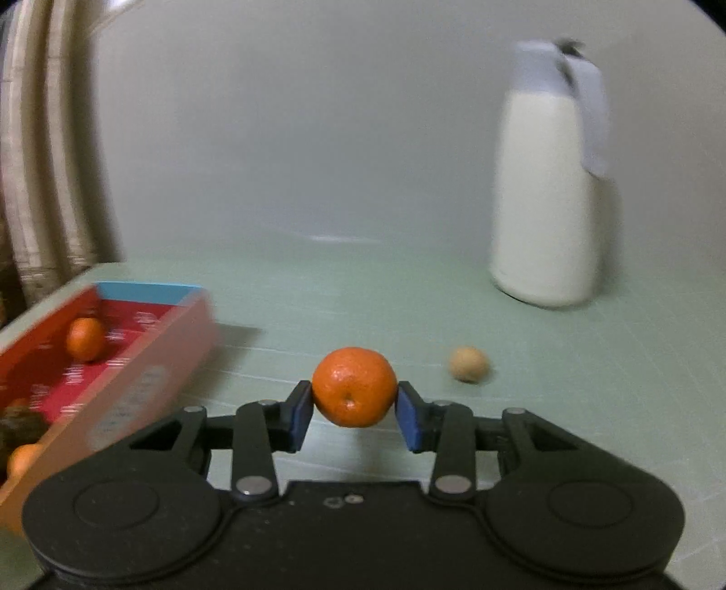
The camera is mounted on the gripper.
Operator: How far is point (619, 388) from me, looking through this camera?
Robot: 20.0 centimeters.
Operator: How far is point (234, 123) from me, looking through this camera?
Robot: 43.8 centimeters.
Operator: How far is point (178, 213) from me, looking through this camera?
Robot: 53.5 centimeters.
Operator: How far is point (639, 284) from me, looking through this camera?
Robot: 34.5 centimeters.
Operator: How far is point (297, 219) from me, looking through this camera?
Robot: 48.7 centimeters.
